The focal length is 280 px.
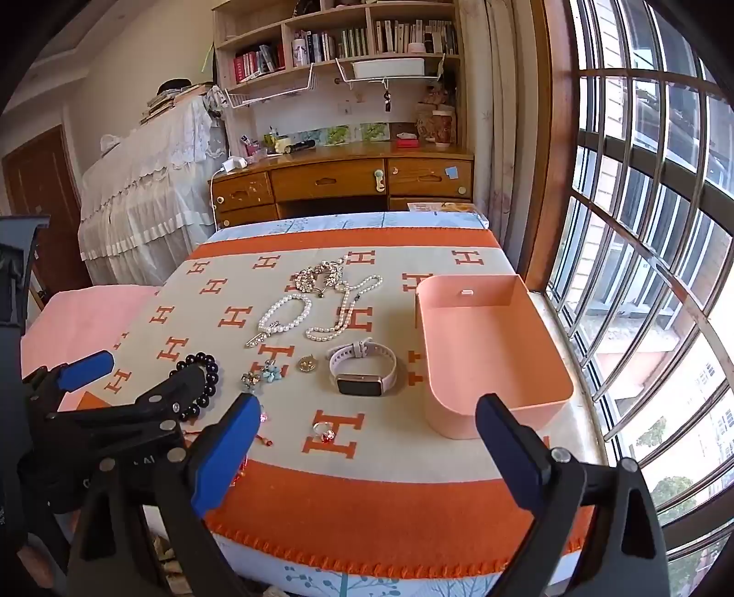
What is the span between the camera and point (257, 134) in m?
1.34

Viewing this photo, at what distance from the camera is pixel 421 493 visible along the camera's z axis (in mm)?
184

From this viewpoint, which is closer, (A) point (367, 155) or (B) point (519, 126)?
(B) point (519, 126)

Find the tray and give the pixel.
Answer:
(486, 349)

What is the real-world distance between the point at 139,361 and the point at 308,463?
0.32 meters

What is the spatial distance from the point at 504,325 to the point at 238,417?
1.007 ft

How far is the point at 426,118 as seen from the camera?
1.12 meters

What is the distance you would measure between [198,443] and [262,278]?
1.320ft

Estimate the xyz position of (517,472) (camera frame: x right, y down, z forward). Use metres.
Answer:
(0.048, 0.050, 0.070)

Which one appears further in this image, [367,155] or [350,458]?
[367,155]

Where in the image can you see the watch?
(365, 372)

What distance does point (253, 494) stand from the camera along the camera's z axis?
0.617 feet

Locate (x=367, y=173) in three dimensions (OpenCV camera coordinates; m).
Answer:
(-0.003, -0.559, 1.002)

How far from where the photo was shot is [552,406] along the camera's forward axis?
17.9 centimetres

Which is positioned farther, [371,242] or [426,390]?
[371,242]

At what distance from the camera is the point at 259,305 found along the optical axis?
38.5 cm

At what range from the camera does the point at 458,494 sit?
179mm

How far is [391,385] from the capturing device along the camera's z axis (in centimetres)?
26.4

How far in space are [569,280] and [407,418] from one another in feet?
2.57
